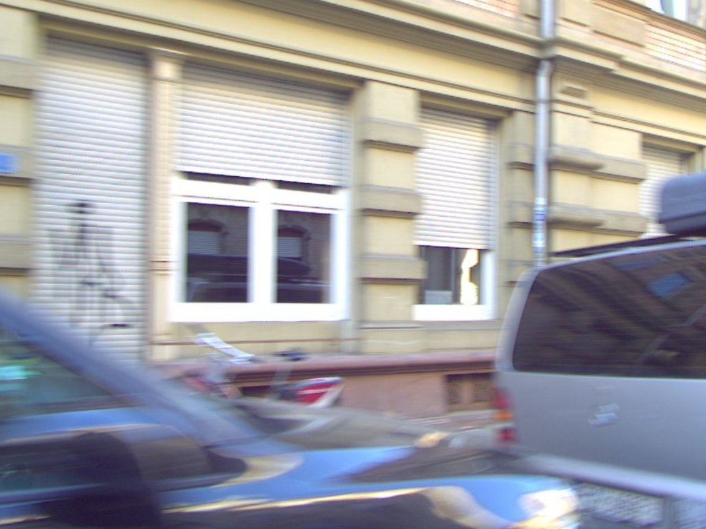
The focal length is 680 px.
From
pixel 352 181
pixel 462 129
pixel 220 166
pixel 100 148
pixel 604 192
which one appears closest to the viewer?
pixel 100 148

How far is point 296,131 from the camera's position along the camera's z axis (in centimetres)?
687

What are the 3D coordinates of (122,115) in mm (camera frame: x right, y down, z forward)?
(-2010, -1245, 5928)

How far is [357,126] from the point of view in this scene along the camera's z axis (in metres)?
6.91

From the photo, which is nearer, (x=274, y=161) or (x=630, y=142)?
(x=274, y=161)

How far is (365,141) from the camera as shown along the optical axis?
686 centimetres

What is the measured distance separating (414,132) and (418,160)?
1.70ft

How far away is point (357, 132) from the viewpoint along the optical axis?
6959mm

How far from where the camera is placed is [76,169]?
571 centimetres

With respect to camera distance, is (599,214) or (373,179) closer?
(373,179)

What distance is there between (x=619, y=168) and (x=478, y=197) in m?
2.09

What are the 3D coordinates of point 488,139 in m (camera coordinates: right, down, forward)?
(1.61, -1.44, 8.22)

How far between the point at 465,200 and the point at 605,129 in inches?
88.0

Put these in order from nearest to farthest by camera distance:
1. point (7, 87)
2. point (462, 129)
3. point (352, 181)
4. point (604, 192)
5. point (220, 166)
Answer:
1. point (7, 87)
2. point (220, 166)
3. point (352, 181)
4. point (462, 129)
5. point (604, 192)

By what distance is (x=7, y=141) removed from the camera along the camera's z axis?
5182 millimetres

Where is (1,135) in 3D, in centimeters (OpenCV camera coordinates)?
(-269, -94, 517)

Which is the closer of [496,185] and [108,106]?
[108,106]

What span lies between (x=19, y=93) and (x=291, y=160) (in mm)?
2498

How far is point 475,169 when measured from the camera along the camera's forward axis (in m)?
8.07

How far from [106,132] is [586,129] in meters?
5.76

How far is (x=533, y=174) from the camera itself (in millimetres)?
7977

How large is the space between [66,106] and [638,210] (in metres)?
7.25

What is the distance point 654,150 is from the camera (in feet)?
32.0
